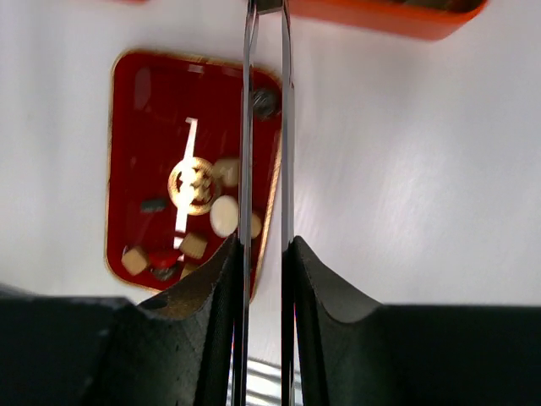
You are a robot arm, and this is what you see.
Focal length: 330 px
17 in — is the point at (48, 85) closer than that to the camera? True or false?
True.
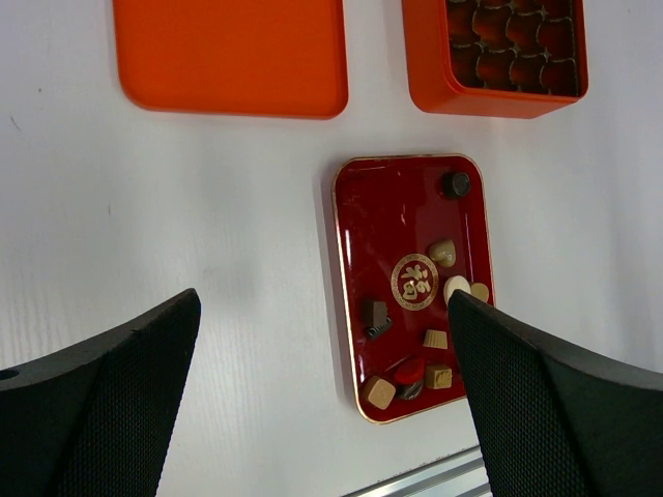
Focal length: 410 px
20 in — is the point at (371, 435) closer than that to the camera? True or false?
True.
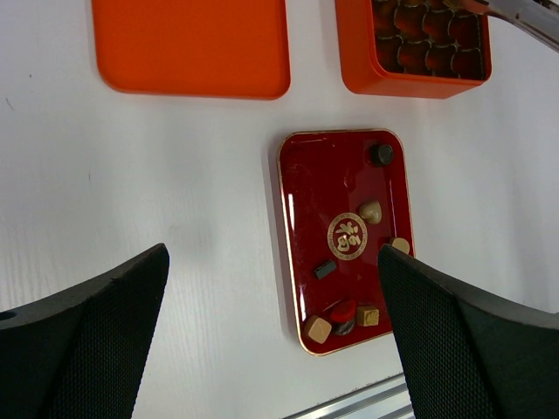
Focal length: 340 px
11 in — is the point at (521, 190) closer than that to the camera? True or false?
False.
